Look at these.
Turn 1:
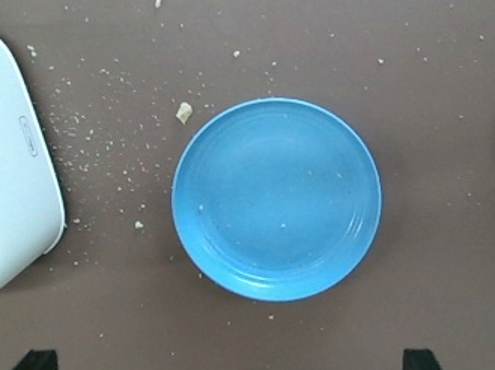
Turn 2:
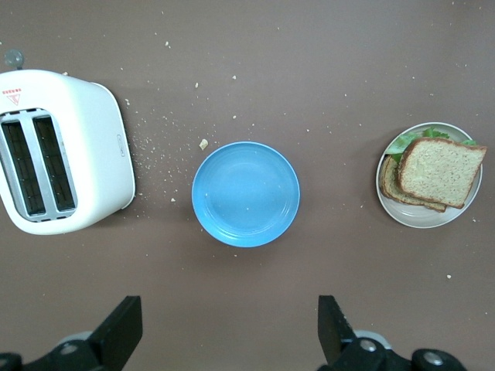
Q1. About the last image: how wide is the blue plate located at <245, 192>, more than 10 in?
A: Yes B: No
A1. B

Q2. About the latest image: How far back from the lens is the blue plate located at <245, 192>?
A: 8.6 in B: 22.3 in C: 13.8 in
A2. B

